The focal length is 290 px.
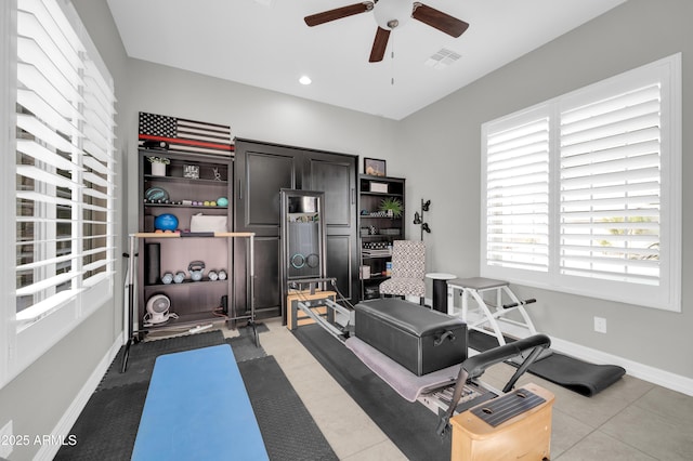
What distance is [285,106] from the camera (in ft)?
14.0

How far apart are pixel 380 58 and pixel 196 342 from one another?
3.41 meters

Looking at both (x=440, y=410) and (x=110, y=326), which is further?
(x=110, y=326)

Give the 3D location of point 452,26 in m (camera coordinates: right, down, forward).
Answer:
(0.85, -1.64, 2.32)

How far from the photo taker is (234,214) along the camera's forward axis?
3635 mm

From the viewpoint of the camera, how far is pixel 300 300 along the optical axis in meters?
3.56

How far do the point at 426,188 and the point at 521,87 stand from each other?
181 cm

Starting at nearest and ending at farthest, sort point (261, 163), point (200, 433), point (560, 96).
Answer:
point (200, 433) < point (560, 96) < point (261, 163)

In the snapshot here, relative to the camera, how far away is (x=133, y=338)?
3008 mm

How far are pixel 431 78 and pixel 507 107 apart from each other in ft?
3.38

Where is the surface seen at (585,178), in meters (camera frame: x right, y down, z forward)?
(2.26, -0.50, 2.74)

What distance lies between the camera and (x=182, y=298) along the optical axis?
356cm

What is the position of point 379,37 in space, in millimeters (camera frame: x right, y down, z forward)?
(275, -1609, 2408)

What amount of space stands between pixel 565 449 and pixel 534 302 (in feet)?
5.58

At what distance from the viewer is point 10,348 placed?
1.14m

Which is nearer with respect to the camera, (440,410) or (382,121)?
(440,410)

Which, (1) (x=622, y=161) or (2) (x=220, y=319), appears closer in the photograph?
(1) (x=622, y=161)

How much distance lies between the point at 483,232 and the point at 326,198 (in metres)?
2.22

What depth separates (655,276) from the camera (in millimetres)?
2320

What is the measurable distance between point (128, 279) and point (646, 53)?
199 inches

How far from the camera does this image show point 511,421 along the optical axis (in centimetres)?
112

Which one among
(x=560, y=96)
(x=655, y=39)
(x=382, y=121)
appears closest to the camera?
(x=655, y=39)

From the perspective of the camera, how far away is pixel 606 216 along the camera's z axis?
103 inches
